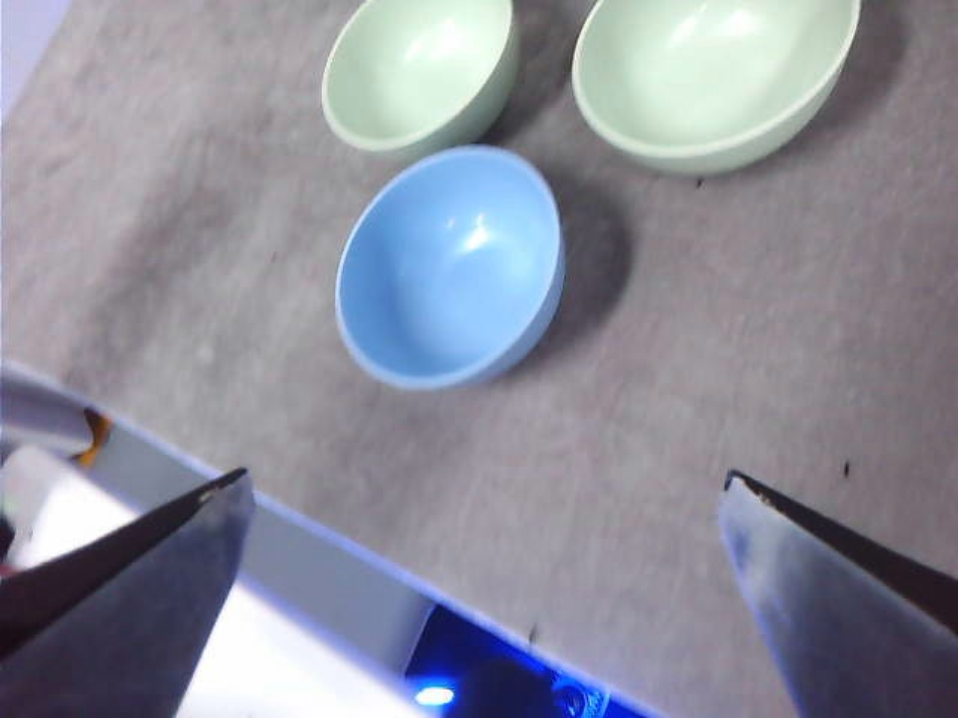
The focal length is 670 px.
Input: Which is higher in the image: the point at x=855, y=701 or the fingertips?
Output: In the image, the fingertips appear higher than the point at x=855, y=701.
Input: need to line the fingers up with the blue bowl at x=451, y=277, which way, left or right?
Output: Pretty sure it's left.
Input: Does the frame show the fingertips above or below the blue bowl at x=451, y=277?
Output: In the frame, the fingertips are below the blue bowl at x=451, y=277.
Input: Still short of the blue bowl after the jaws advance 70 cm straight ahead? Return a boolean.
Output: false
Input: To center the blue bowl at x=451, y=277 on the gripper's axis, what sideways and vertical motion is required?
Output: You'd move 2.4 cm left and 3.3 cm down.
